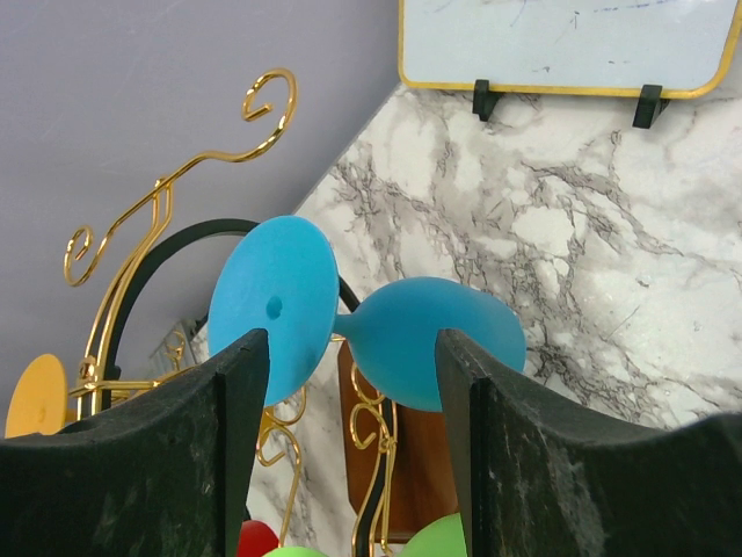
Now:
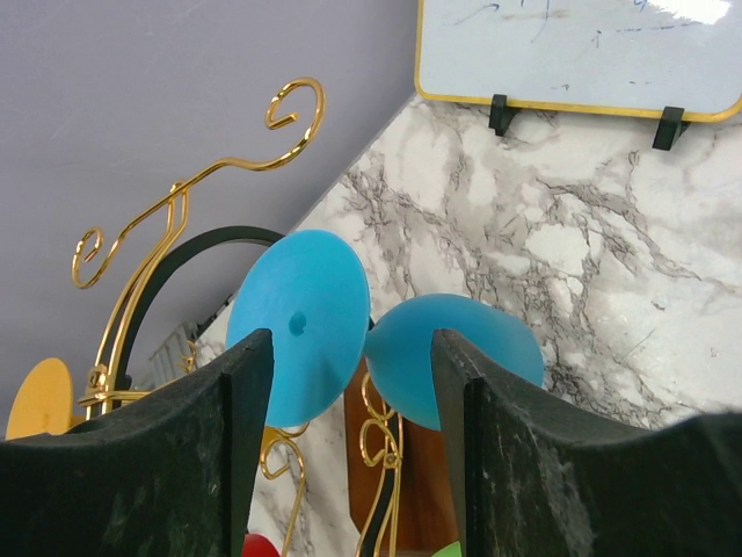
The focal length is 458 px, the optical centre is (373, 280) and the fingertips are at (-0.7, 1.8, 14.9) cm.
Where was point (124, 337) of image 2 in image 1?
[112, 329]
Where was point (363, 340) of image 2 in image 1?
[334, 318]
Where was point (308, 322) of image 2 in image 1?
[285, 305]
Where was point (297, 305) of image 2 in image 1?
[273, 290]
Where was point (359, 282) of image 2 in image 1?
[330, 263]
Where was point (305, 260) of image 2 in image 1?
[279, 246]
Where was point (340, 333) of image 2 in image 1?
[315, 314]
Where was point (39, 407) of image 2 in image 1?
[36, 402]
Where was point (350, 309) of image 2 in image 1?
[324, 291]
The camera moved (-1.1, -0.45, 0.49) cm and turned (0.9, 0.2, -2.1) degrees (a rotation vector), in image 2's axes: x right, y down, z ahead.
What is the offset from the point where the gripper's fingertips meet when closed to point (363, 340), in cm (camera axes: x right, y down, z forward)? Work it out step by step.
In image 1: (334, 318)
Lens distortion: small
Without the rotation = (334, 318) rotated by (-0.9, -0.2, 2.1) degrees = (331, 324)
Parallax in x = 331 - 363 = -32 px
Pixels from centre = 331 - 373 = -42 px
Depth = (focal length * move right - pixels from centre * move ahead) / parallax = (458 * (-1.1) - (-42) * 0.49) / (-32) = (-503.8 - (-20.58)) / (-32) = -483.22 / (-32) = 15.1 cm
Right of the camera = (x - centre x) * depth / focal length = (363 - 373) * 15.1 / 458 = -0.3 cm
Down from the camera = (y - centre y) * depth / focal length = (340 - 280) * 15.1 / 458 = 2.0 cm
From the fingertips = (right, down, depth) - fingertips = (-0.3, 2.0, 15.1) - (-0.7, 1.8, 14.9) = (0.4, 0.2, 0.2) cm
Between the fingers? yes
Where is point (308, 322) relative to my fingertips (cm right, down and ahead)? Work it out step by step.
In image 1: (285, 305)
Lens distortion: small
Without the rotation = (285, 305) rotated by (-0.9, -0.2, 2.1) degrees = (282, 309)
Parallax in x = 282 - 308 = -26 px
Pixels from centre = 282 - 373 = -91 px
Depth = (focal length * move right - pixels from centre * move ahead) / parallax = (458 * (-1.1) - (-91) * 0.49) / (-26) = (-503.8 - (-44.59)) / (-26) = -459.21 / (-26) = 17.7 cm
Right of the camera = (x - centre x) * depth / focal length = (308 - 373) * 17.7 / 458 = -2.5 cm
Down from the camera = (y - centre y) * depth / focal length = (322 - 280) * 17.7 / 458 = 1.6 cm
From the fingertips = (right, down, depth) - fingertips = (-2.5, 1.6, 17.7) - (-0.7, 1.8, 14.9) = (-1.8, -0.2, 2.8) cm
Between the fingers? no
